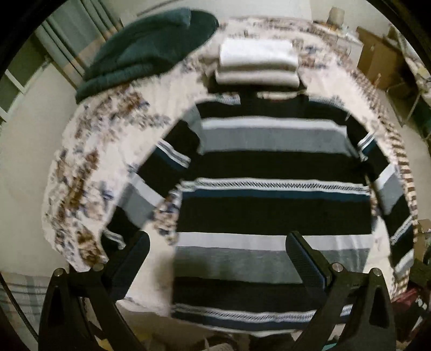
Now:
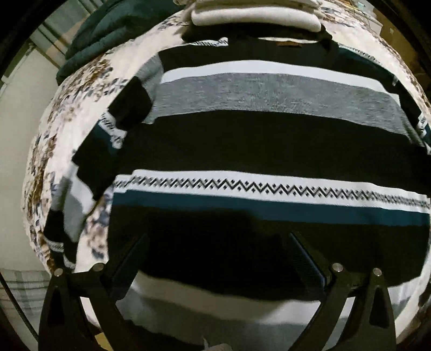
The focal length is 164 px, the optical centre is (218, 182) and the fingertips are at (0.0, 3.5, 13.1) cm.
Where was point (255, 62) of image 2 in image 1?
[257, 117]
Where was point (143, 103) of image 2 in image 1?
[194, 140]
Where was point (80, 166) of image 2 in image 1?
[145, 176]
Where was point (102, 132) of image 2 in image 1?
[164, 154]
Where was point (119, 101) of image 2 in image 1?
[174, 136]
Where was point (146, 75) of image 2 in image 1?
[191, 120]
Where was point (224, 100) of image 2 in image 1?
[243, 144]
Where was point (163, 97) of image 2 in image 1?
[207, 138]
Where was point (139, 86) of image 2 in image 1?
[187, 128]
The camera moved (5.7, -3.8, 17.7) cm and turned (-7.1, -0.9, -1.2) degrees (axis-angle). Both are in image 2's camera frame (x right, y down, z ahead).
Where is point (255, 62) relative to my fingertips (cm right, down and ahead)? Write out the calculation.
In image 1: (257, 117)
Lens distortion: too large to triangulate
Depth ≈ 17.9 cm
Right of the camera ≈ 5.1 cm
Down from the camera ≈ -16.6 cm
From the fingertips = (right, down, depth) - fingertips = (5.1, -16.6, 17.9) - (0.0, 3.5, 13.1) = (5.1, -20.1, 4.8) cm
Between the fingers? no
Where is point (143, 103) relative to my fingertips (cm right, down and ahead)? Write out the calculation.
In image 1: (194, 140)
Lens distortion: too large to triangulate
Depth ≈ 20.0 cm
Right of the camera ≈ -10.8 cm
Down from the camera ≈ -11.4 cm
From the fingertips = (right, down, depth) - fingertips = (-10.8, -11.4, 20.0) - (0.0, 3.5, 13.1) = (-10.8, -14.9, 6.9) cm
Between the fingers? no
